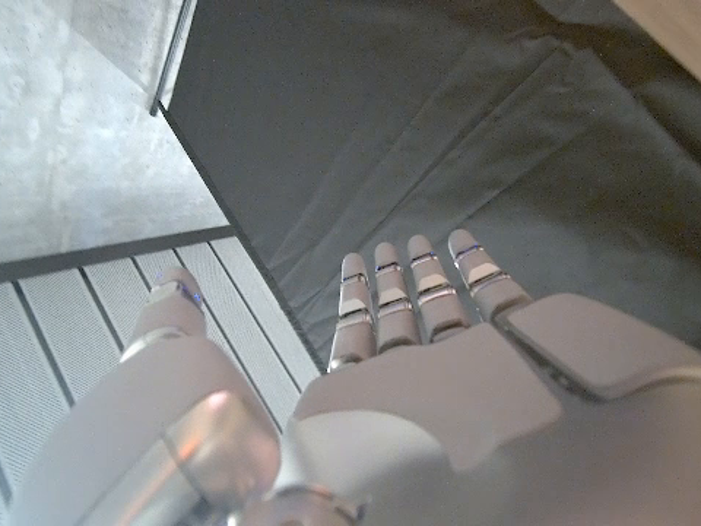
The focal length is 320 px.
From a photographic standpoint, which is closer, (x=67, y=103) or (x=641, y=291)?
(x=641, y=291)

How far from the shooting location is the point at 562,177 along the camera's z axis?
1.604 ft

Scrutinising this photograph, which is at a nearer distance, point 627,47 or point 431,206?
point 627,47

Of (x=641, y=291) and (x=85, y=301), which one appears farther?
(x=85, y=301)

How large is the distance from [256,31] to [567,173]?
2.332 feet

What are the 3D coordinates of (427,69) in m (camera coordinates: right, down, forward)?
(0.131, -0.306, 0.570)

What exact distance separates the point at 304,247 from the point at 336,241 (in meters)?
0.104

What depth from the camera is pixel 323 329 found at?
2.704ft

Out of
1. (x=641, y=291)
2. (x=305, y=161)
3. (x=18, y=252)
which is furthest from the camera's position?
(x=18, y=252)

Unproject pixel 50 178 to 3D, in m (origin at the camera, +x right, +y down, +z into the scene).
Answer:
(-0.967, -0.248, 1.035)

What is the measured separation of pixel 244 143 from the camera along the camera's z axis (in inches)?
33.87

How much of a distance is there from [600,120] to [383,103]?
342 mm

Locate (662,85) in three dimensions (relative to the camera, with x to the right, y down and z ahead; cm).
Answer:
(39.0, -20.4, 42.0)

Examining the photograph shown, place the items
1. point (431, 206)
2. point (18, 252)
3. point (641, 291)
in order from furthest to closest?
point (18, 252) > point (431, 206) > point (641, 291)

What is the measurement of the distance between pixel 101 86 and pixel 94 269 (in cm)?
56.8

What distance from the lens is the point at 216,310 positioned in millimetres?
1575

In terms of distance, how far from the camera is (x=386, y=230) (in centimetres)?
67.1

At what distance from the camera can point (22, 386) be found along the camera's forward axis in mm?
802

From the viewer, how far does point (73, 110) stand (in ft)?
3.075

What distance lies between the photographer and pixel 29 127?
0.899 m

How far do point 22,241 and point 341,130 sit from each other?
1.201 meters

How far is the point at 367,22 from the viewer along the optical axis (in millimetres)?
614

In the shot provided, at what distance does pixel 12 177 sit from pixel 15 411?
2.043 ft
